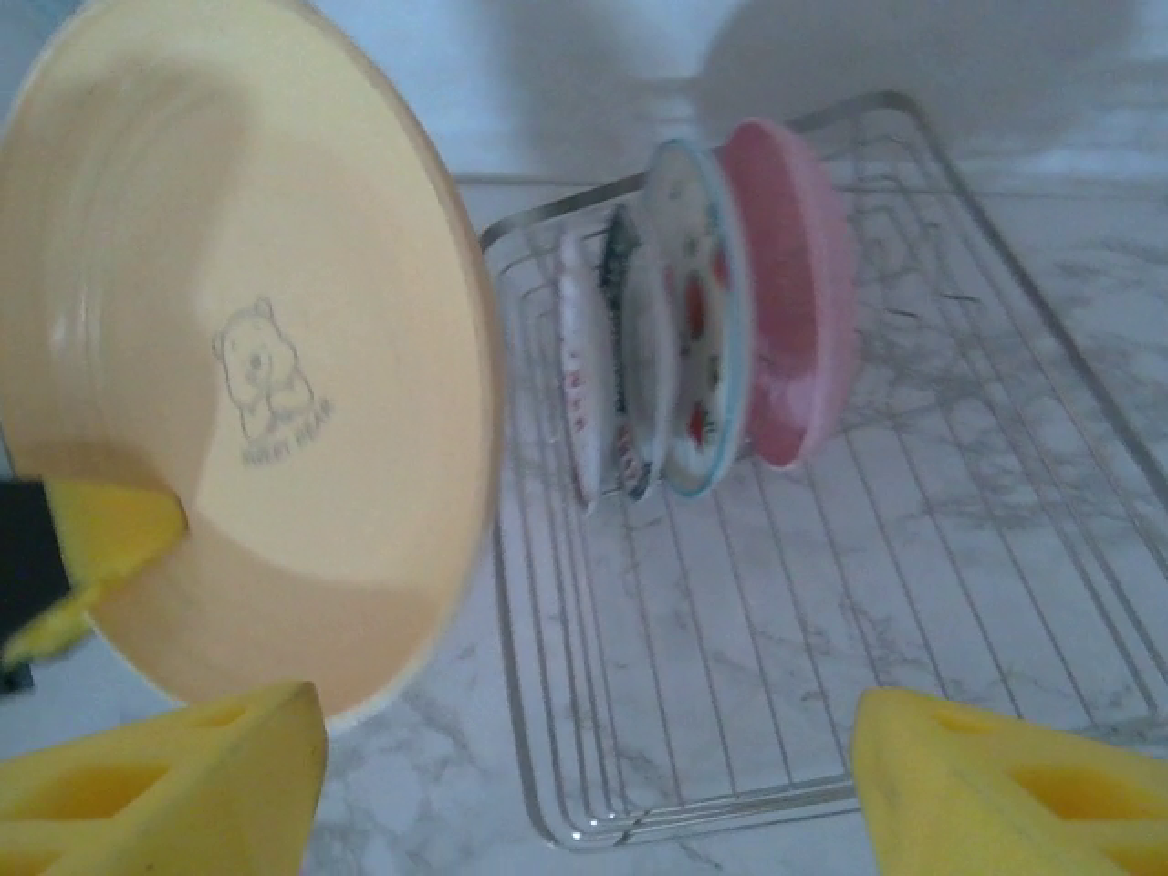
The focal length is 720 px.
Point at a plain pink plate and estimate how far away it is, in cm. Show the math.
Location: (792, 210)
Edges: (779, 127), (812, 452)
Size in the image = √((812 − 779)² + (452 − 127)²) = 327 px
Real size ≈ 16.2 cm
Depth = focal length × real size ÷ size in the image = 720 × 16.2 ÷ 327 = 35.7 cm
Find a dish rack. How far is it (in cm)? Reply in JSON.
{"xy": [968, 548], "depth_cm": 42.6}
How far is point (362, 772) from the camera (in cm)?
47.1
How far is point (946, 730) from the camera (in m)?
0.076
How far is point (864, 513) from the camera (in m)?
0.454
